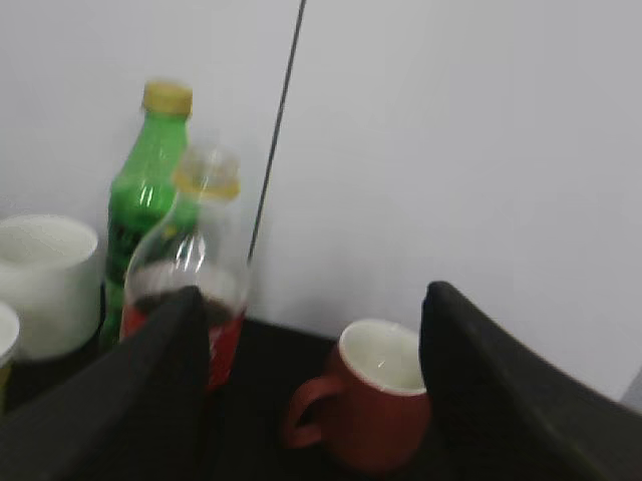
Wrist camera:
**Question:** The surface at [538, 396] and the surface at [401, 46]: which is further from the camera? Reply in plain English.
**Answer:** Given the surface at [538, 396] and the surface at [401, 46], the farther one from the lens is the surface at [401, 46].

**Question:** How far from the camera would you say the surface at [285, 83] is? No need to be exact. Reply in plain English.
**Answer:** The surface at [285, 83] is at a depth of 44 centimetres.

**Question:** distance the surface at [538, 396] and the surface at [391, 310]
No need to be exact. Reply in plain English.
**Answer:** A string stretched from the surface at [538, 396] to the surface at [391, 310] would measure 44 centimetres.

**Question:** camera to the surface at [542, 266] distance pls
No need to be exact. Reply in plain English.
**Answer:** In this image, the depth of the surface at [542, 266] is roughly 50 centimetres.

